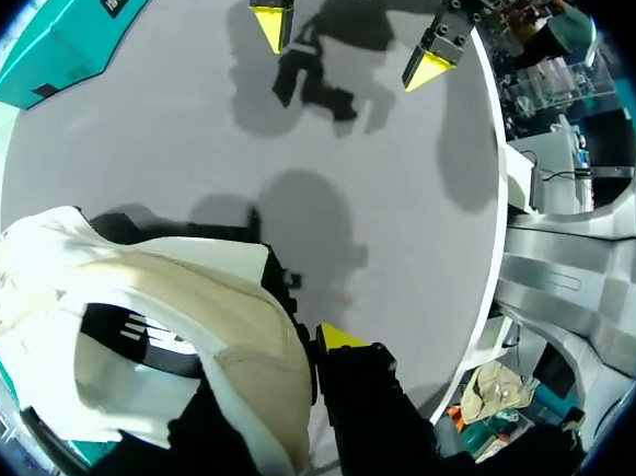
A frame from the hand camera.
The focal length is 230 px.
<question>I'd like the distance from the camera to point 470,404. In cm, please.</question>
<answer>Around 91.3 centimetres.</answer>
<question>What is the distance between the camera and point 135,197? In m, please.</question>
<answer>It's roughly 0.188 metres from the lens.</answer>
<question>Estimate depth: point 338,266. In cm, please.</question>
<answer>24.0 centimetres from the camera.</answer>
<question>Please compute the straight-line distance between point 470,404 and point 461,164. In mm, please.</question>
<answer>~1500 millimetres</answer>
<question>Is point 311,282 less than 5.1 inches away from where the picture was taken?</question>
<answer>no</answer>
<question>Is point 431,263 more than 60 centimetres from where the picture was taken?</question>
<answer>no</answer>
